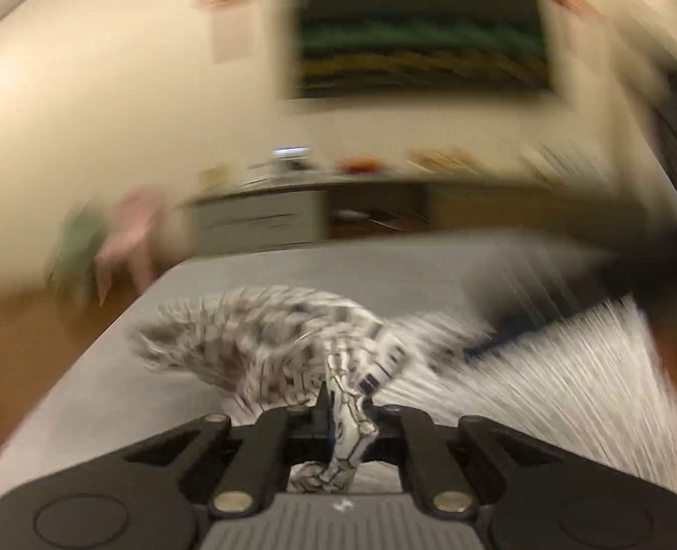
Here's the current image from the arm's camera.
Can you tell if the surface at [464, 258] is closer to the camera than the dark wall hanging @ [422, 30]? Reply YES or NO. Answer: YES
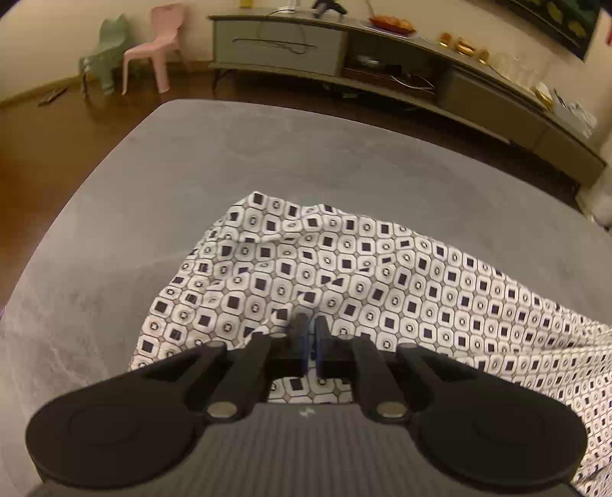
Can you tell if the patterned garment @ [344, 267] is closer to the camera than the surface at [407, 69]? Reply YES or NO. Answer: YES
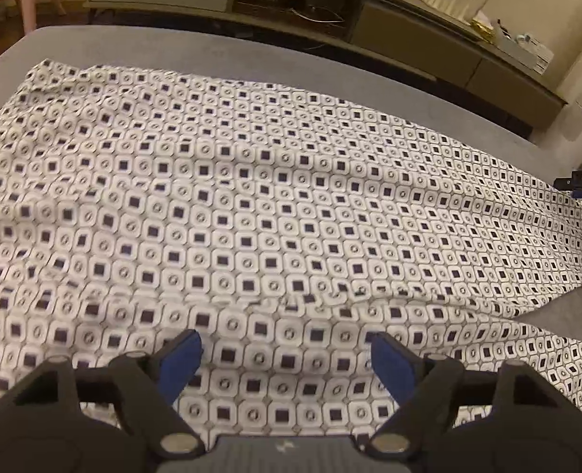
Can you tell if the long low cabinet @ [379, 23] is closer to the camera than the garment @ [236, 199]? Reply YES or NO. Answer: NO
